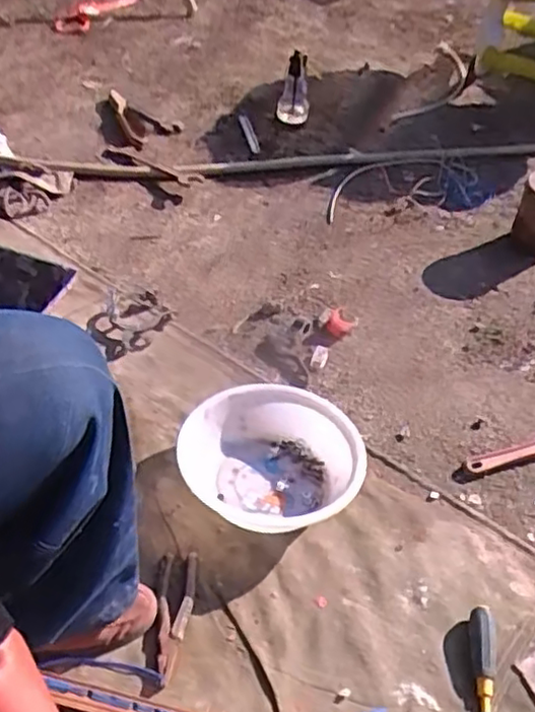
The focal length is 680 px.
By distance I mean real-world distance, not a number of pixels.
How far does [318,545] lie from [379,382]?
0.377 m

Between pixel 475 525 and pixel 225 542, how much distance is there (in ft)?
1.205

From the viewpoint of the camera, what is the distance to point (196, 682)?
76.5 centimetres

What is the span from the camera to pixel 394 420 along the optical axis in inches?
44.45

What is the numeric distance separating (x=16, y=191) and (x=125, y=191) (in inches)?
9.66

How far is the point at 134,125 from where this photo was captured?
186.8 cm

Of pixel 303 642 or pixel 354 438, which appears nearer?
pixel 303 642

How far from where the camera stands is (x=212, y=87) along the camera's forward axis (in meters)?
2.141

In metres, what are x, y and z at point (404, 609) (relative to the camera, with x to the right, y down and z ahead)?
(0.180, 0.332, 0.852)

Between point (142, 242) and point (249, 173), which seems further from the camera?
point (249, 173)

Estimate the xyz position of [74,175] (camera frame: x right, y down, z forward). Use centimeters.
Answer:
(-43.4, -40.0, 159.6)

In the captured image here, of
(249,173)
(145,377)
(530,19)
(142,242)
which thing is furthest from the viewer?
(530,19)

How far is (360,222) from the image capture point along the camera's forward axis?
1612mm

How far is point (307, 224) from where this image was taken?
5.217 feet

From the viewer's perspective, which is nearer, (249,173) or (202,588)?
(202,588)

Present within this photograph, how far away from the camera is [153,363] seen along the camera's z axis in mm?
1163

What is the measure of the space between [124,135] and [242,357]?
88.6 cm

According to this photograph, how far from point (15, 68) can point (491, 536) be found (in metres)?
1.863

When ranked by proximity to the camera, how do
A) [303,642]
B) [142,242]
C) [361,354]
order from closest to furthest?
[303,642] < [361,354] < [142,242]

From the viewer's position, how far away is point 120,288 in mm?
1333

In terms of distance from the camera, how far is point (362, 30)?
2.595 meters

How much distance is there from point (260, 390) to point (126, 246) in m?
0.594

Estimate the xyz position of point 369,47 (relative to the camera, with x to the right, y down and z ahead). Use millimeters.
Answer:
(362, -1084, 2534)
